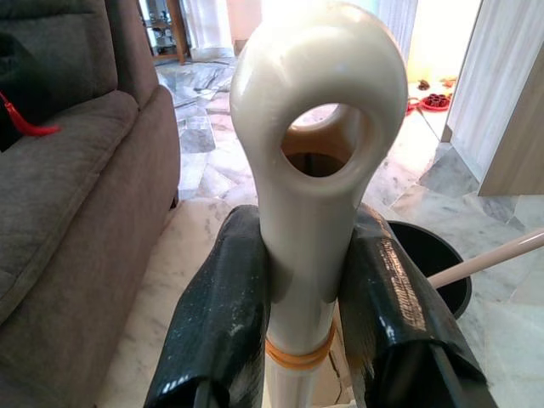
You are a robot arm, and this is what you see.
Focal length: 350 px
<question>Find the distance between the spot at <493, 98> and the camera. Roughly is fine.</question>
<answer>approximately 115cm</answer>
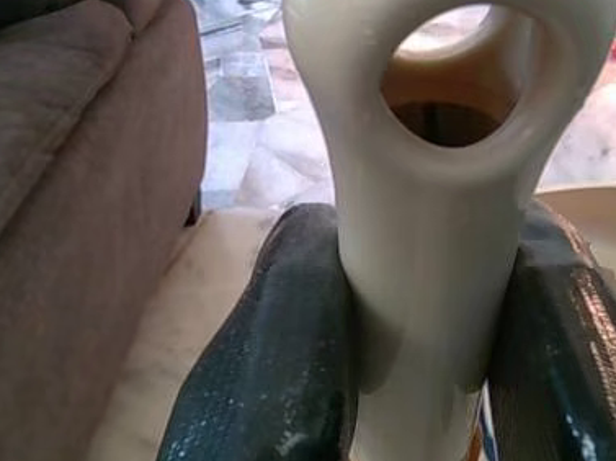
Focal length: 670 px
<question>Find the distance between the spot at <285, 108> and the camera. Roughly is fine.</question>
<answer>approximately 164cm</answer>
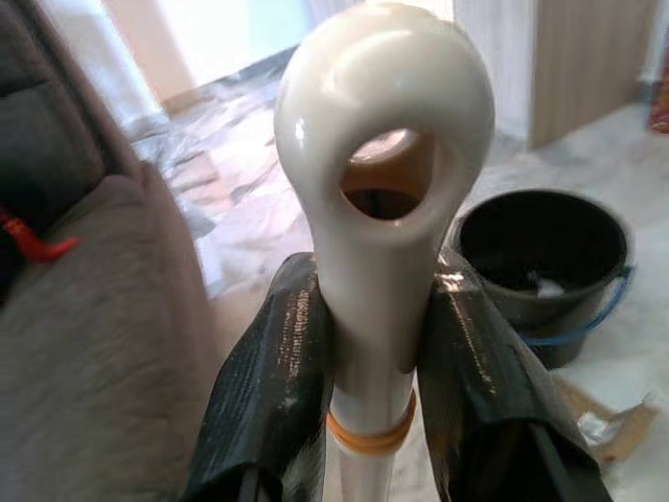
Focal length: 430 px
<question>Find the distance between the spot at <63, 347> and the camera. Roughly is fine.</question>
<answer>approximately 45cm</answer>
